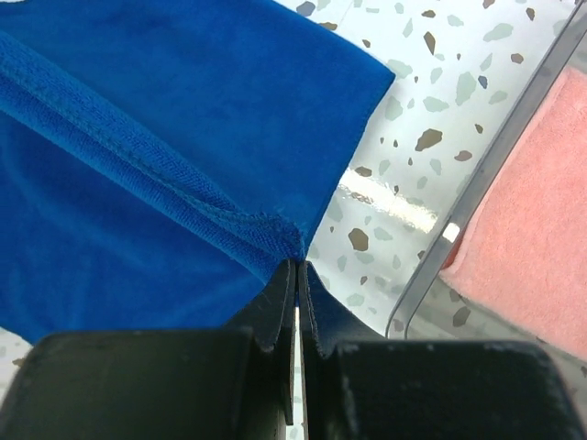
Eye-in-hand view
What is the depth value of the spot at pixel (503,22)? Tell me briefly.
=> Along the camera's viewing axis, the spot at pixel (503,22) is 28.9 cm out.
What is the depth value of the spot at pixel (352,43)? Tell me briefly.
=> Along the camera's viewing axis, the spot at pixel (352,43) is 29.4 cm out.
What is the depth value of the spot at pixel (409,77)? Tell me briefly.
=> Along the camera's viewing axis, the spot at pixel (409,77) is 29.8 cm out.
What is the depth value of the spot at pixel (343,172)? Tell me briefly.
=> Along the camera's viewing axis, the spot at pixel (343,172) is 30.7 cm out.
